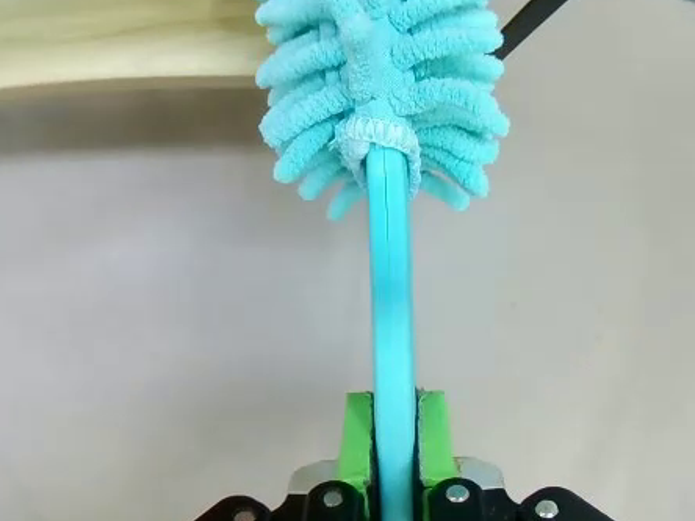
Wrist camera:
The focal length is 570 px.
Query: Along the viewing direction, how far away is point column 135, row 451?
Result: Roughly 14.1 in.
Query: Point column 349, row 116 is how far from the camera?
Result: Roughly 5.0 in.
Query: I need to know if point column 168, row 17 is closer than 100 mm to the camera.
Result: No.
